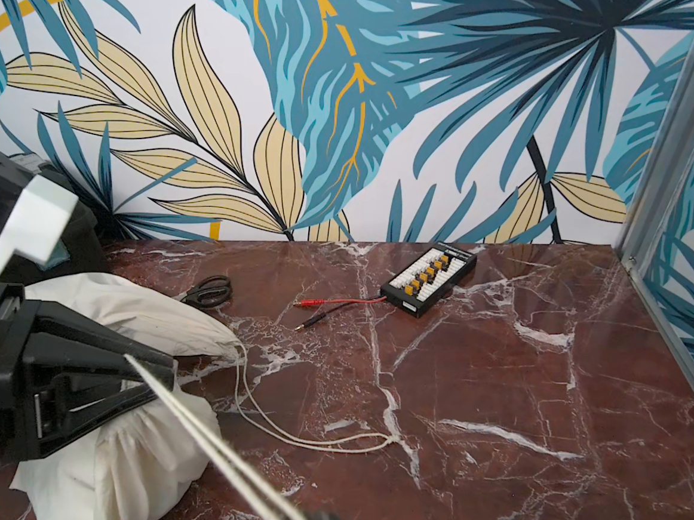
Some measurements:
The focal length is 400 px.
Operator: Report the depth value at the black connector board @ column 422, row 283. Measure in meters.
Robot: The black connector board @ column 422, row 283 sits 0.573 meters from the camera.
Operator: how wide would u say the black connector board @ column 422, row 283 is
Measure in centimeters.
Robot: The span of the black connector board @ column 422, row 283 from edge to edge is 6.9 centimeters.
